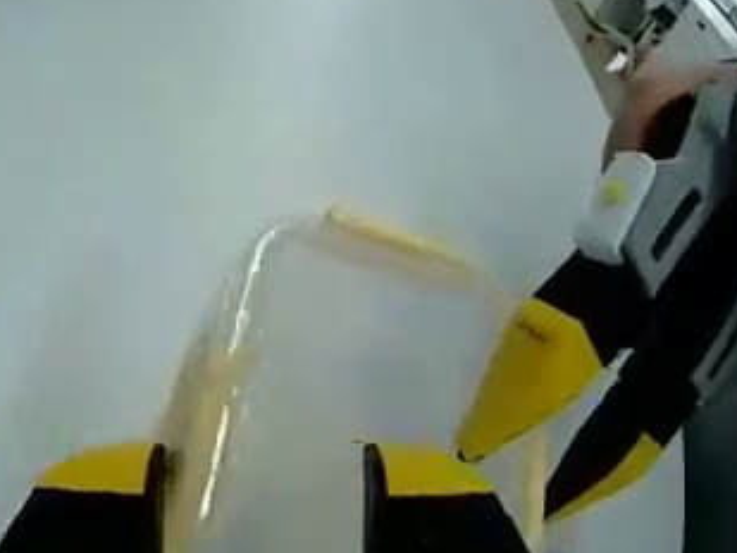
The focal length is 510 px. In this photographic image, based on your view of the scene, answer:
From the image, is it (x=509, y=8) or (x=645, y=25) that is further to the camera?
(x=645, y=25)

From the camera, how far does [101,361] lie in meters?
0.18

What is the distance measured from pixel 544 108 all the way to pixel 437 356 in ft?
0.93

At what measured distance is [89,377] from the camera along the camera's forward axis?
17.2 centimetres

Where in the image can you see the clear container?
(337,413)

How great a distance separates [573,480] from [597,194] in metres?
0.09

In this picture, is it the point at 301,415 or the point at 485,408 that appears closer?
the point at 485,408

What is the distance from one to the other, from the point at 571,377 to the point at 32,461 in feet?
0.59

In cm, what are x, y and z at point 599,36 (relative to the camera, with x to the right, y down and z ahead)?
(175.7, -161.7, 307.4)

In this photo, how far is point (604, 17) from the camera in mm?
3056

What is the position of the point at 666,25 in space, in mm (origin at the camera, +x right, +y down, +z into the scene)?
(1944, -1423, 2443)

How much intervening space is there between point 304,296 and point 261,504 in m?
0.10

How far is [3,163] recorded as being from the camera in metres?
0.19

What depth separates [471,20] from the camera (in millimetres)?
454

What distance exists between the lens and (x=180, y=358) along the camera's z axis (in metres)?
0.19

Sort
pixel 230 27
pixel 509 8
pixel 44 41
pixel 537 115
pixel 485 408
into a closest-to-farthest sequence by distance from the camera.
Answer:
1. pixel 485 408
2. pixel 44 41
3. pixel 230 27
4. pixel 537 115
5. pixel 509 8

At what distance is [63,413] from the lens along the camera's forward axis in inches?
6.37

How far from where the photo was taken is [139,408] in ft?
0.58
